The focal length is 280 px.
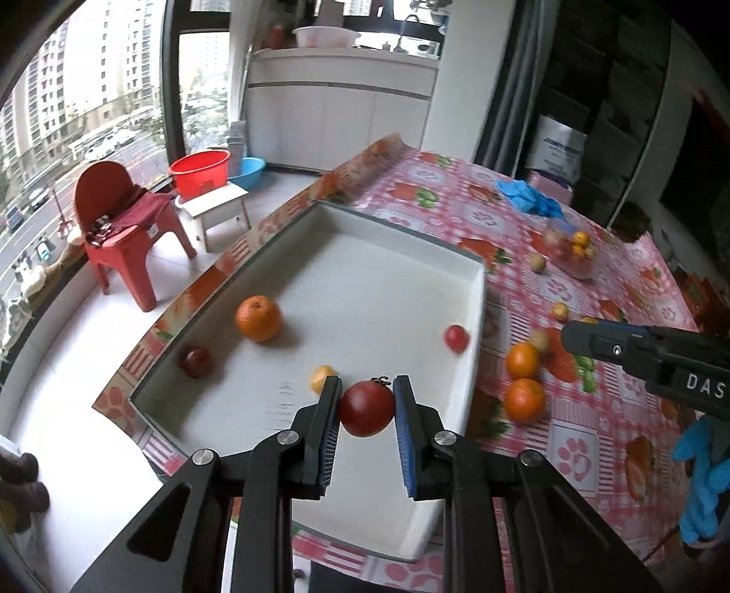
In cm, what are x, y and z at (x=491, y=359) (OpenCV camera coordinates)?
(11.9, 4.5, 25.0)

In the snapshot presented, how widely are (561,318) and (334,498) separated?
1.036 feet

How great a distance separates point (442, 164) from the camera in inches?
23.47

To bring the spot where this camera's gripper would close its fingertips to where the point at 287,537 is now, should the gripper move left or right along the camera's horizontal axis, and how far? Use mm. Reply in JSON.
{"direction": "left", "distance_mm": 18}

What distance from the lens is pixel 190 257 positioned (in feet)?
3.504

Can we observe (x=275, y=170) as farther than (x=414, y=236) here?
Yes

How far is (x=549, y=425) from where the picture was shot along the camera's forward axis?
207 mm

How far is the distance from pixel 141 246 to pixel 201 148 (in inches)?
45.03

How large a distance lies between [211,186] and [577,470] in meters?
1.594

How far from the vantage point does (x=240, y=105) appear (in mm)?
1256

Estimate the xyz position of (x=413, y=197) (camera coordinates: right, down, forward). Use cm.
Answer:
(7.7, -19.5, 44.6)

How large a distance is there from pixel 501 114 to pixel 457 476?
4.779 feet

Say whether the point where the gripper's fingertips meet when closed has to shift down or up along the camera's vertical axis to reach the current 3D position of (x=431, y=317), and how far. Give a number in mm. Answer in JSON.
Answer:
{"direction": "up", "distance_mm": 30}

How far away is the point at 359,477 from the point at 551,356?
23.6 centimetres

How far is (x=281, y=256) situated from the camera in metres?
0.285

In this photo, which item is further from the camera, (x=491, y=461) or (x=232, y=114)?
(x=232, y=114)

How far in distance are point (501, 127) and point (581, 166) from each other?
0.529m

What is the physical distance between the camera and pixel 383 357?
232 millimetres

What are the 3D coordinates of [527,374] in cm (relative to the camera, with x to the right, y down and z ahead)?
(14.2, 5.6, 21.8)

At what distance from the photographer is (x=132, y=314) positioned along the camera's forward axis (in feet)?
2.776

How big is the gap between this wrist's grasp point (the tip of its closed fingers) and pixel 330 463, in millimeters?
54

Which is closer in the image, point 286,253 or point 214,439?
point 214,439

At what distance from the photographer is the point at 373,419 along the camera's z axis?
107mm

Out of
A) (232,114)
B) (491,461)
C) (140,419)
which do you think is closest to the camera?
(491,461)

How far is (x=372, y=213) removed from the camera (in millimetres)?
392

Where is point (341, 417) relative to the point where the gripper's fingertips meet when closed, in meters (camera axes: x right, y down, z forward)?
(-0.011, 0.009, -0.019)

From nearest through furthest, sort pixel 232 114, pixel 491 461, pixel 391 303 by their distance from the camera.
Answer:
pixel 491 461, pixel 391 303, pixel 232 114
